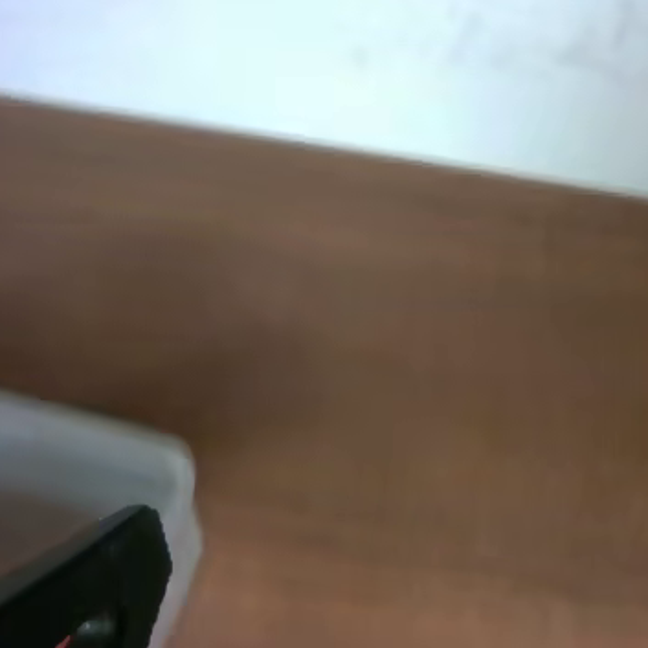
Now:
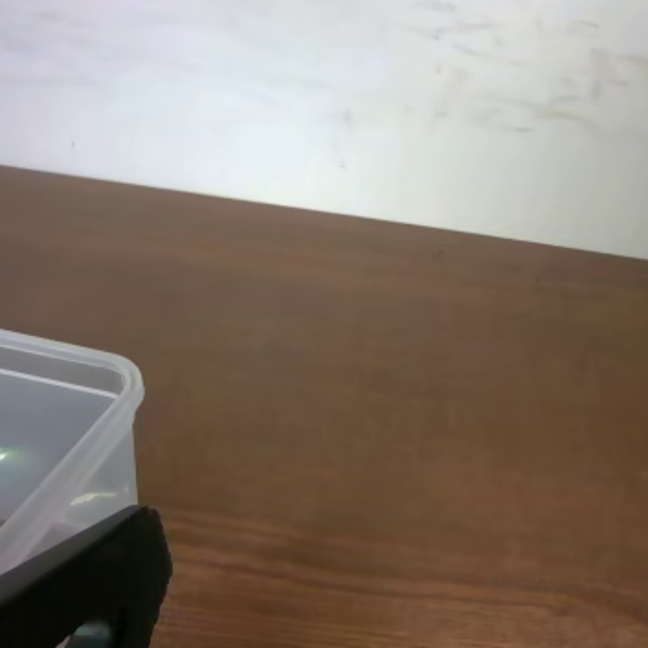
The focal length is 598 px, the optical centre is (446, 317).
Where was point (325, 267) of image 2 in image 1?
[341, 226]
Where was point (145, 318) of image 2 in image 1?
[181, 300]
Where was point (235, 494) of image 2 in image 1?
[271, 488]
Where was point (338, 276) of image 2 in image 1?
[353, 238]
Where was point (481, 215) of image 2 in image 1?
[496, 155]
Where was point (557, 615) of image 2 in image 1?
[516, 595]
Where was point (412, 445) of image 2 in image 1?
[413, 436]
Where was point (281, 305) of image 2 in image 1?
[301, 279]
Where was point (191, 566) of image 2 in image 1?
[242, 554]
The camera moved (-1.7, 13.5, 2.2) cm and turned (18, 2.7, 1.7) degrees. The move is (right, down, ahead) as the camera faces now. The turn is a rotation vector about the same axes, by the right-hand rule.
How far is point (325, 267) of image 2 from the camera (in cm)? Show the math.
In image 1: (341, 226)
Lens distortion: small
Without the rotation = (341, 226) rotated by (-18, -2.7, -1.7) degrees = (311, 419)
Shift in y = 419 - 267 = 152 px
Pixels from centre = 419 - 317 = 102 px
Depth = (focal length × move down - pixels from centre × move ahead) / shift = (598 × 13.5 - 102 × 2.2) / 152 = (8073 - 224.4) / 152 = 7848.6 / 152 = 51.6 cm
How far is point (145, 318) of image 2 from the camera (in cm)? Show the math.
In image 1: (181, 300)
Lens distortion: small
Without the rotation = (181, 300) rotated by (-18, -2.7, -1.7) degrees = (136, 504)
Shift in y = 504 - 318 = 186 px
Pixels from centre = 504 - 317 = 187 px
Depth = (focal length × move down - pixels from centre × move ahead) / shift = (598 × 13.5 - 187 × 2.2) / 186 = (8073 - 411.4) / 186 = 7661.6 / 186 = 41.2 cm
